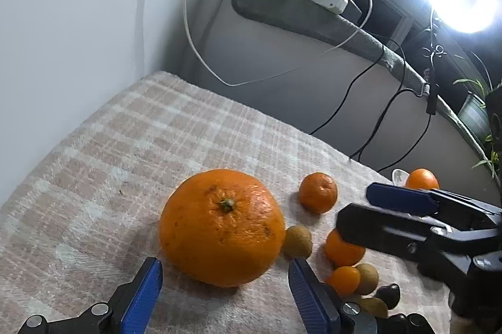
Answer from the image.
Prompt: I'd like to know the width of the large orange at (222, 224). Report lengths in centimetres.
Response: 6.5 centimetres.

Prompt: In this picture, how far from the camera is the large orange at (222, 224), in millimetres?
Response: 115 millimetres.

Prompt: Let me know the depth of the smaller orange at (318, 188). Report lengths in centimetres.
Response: 20.8 centimetres.

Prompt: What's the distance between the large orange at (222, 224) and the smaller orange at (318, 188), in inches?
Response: 5.0 inches.

